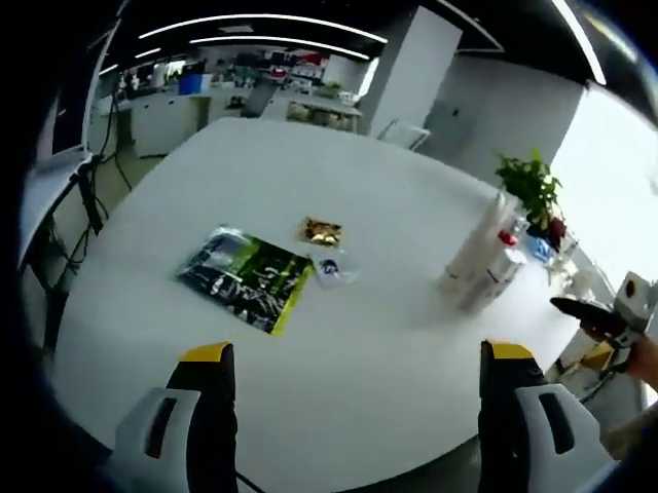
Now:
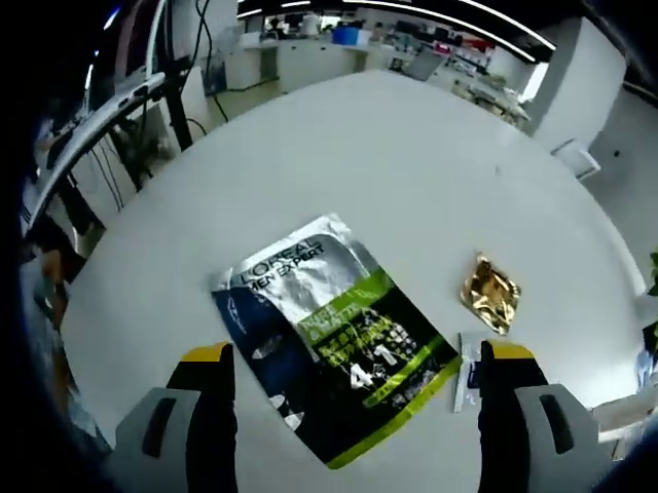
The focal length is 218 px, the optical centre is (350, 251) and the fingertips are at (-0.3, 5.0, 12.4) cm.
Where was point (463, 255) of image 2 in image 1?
[298, 219]
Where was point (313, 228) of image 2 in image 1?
[214, 233]
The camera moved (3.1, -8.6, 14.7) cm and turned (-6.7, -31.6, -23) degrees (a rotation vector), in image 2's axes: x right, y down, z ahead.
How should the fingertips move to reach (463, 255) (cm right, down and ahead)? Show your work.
Same point in image 1: (298, 219)
Lens distortion: small
Without the rotation = (298, 219) rotated by (6.7, 31.6, 23) degrees = (443, 197)
Shift in y = 197 - 255 = -58 px
Pixels from centre = 197 - 251 = -54 px
Depth = (focal length * move down - pixels from centre * move ahead) / shift = (218 * (-8.6) - (-54) * 14.7) / (-58) = (-1874.8 - (-793.8)) / (-58) = -1081 / (-58) = 18.6 cm
Right of the camera: about 10.6 cm
Down from the camera: about 0.3 cm
From the fingertips = (right, down, depth) - fingertips = (10.6, 0.3, 18.6) - (-0.3, 5.0, 12.4) = (10.9, -4.7, 6.2) cm
Between the fingers? no
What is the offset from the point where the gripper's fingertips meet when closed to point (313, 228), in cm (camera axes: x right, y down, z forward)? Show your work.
Same point in image 1: (214, 233)
Lens distortion: too large to triangulate
Depth: about 17.6 cm
Right of the camera = (x - centre x) * depth / focal length = (313 - 350) * 17.6 / 218 = -3.0 cm
Down from the camera = (y - centre y) * depth / focal length = (228 - 251) * 17.6 / 218 = -1.9 cm
From the fingertips = (right, down, depth) - fingertips = (-3.0, -1.9, 17.6) - (-0.3, 5.0, 12.4) = (-2.7, -6.9, 5.2) cm
Between the fingers? no
